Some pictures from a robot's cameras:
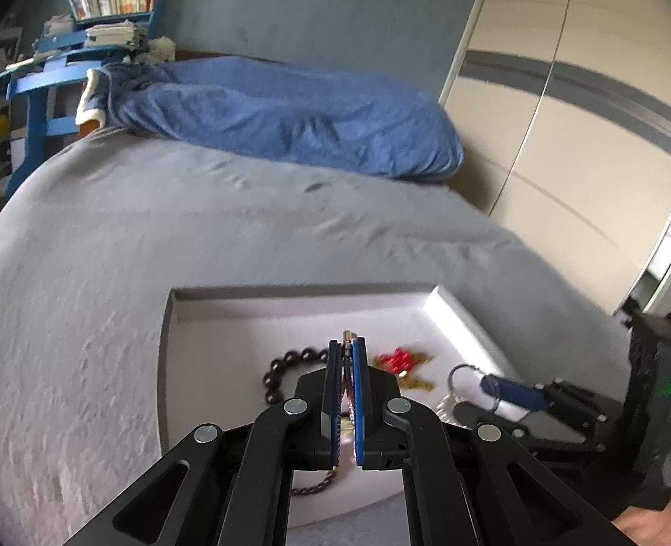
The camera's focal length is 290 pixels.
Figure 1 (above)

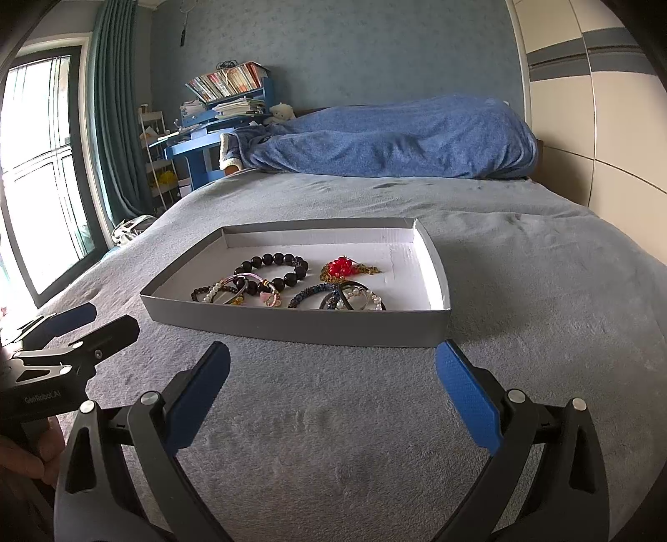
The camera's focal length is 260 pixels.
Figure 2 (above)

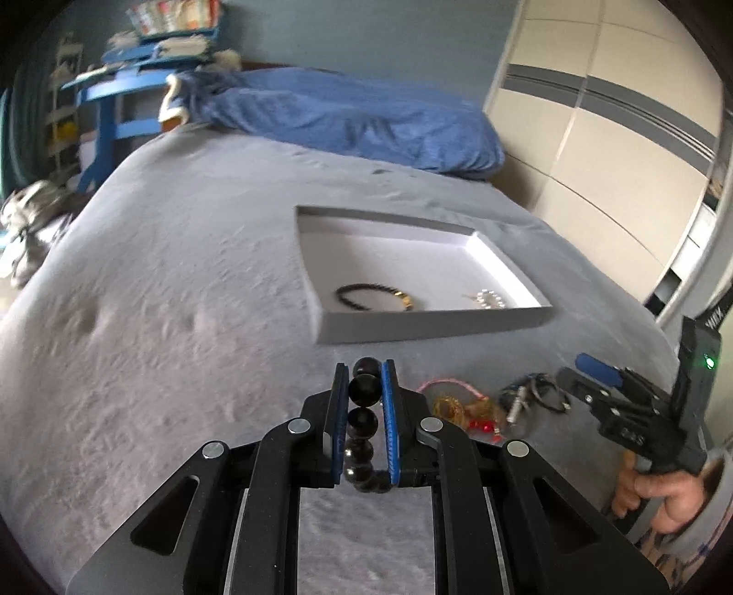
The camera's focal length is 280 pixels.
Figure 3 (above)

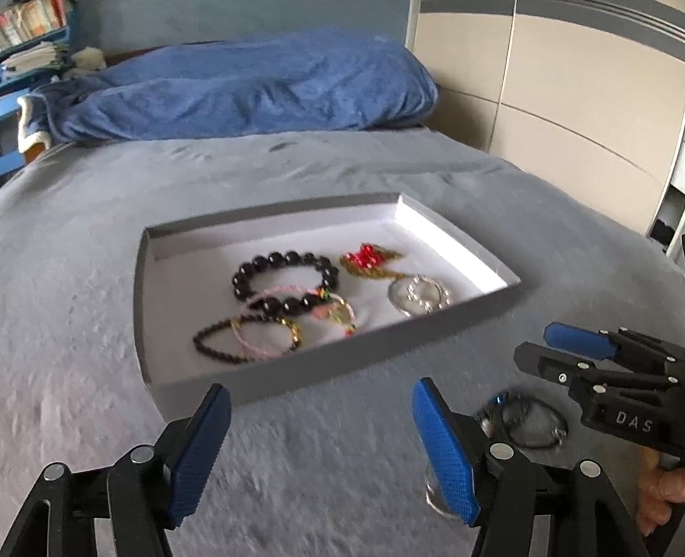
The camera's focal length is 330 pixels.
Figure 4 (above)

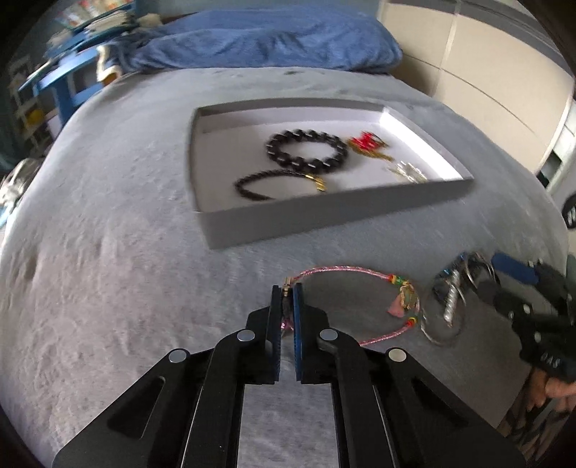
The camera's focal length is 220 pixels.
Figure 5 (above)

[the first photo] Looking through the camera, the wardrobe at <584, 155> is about 88.7 cm away.
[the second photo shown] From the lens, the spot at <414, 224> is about 32.0 cm away.
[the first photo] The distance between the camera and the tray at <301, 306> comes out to 27.4 cm.
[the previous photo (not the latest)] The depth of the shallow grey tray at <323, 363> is 18.6 cm.
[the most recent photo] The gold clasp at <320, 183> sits 18.5 cm from the camera.
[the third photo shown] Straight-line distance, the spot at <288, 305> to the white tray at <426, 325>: 12.1 cm.
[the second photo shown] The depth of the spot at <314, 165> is 99.3 cm.
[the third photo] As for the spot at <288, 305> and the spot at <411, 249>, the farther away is the spot at <411, 249>.
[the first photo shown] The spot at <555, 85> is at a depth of 94.3 cm.
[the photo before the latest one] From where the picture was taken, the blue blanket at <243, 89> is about 85.4 cm away.
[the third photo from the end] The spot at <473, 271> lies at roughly 38.5 cm from the camera.
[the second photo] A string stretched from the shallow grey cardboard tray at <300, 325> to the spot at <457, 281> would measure 17.4 cm.
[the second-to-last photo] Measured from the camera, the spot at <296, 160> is 59.6 cm away.
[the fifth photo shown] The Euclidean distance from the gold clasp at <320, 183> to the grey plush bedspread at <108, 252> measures 18.6 cm.
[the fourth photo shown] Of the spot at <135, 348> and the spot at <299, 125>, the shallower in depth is the spot at <135, 348>.
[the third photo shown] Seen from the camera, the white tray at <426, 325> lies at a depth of 23.6 cm.
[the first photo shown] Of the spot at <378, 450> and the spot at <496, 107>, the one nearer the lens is the spot at <378, 450>.
